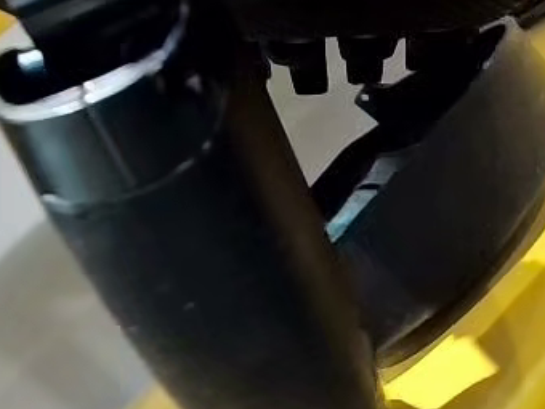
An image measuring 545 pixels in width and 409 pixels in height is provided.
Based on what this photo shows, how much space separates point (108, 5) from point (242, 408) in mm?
56

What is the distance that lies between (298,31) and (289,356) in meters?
0.046

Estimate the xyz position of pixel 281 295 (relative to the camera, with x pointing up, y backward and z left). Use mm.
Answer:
(-12, -64, -1)

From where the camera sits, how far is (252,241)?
0.060 metres

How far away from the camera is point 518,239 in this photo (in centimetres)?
12.5

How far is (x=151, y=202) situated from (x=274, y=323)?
23 mm

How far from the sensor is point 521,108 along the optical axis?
11.6 centimetres

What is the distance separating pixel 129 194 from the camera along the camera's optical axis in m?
0.055

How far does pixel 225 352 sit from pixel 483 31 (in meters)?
0.099

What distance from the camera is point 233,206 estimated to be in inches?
2.26

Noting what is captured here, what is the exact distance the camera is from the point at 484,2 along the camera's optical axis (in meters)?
0.061

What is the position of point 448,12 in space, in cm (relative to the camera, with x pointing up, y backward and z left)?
(2.6, -6.3, -2.4)

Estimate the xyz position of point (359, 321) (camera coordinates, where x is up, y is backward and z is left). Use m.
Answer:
(-0.019, -0.078, -0.014)

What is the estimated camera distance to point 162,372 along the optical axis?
0.071 metres

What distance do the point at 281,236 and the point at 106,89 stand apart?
26 millimetres

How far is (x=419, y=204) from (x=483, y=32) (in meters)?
0.047

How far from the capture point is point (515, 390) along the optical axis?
0.110m

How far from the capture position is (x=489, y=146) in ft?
0.368
